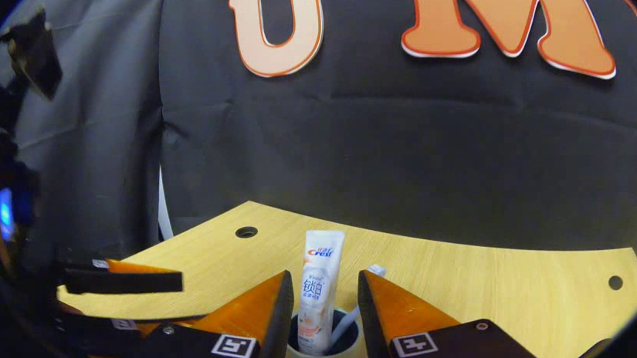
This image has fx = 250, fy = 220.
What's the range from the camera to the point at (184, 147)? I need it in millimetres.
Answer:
I'd estimate 664 mm.
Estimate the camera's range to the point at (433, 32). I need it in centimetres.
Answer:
28.5 cm.
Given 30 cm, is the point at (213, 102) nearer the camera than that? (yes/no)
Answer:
no
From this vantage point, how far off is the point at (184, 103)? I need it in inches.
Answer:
23.7 in, roughly.
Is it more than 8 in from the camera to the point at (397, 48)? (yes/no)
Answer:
yes
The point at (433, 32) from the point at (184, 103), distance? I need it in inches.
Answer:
25.2 in
